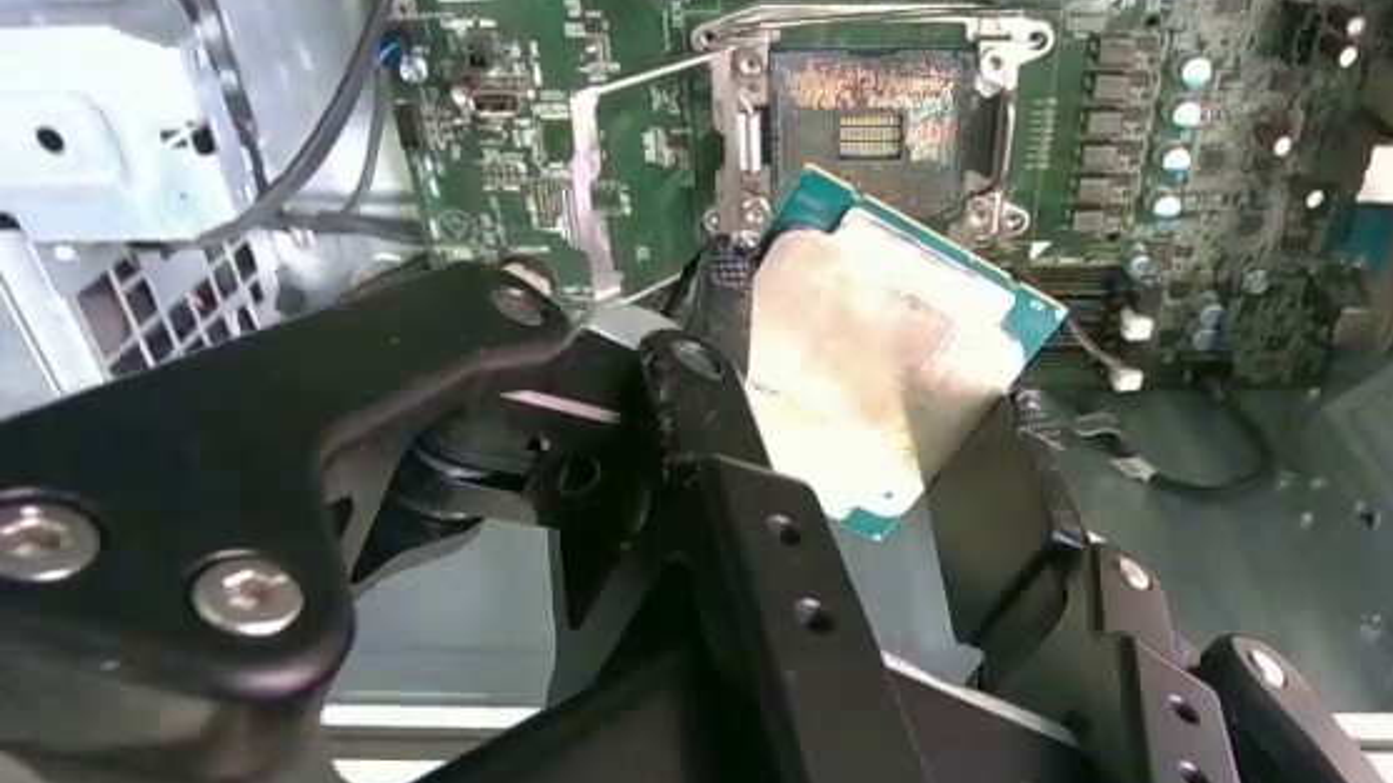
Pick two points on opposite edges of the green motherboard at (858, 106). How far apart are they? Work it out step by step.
True size ≈ 28.7 cm
Edge pixels: (398, 106), (1369, 106)
Size in pixels = 1369 - 398 = 971 px
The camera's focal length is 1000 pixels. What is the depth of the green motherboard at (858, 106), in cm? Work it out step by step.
Distance from the camera = focal length * true size / size in pixels = 1000 * 28.7 / 971 = 29.6 cm
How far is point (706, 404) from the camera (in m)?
0.10
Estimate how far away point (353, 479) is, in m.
0.08
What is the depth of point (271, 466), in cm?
6.9
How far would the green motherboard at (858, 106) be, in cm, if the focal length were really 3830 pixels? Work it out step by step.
Distance from the camera = focal length * true size / size in pixels = 3830 * 28.7 / 971 = 113.2 cm
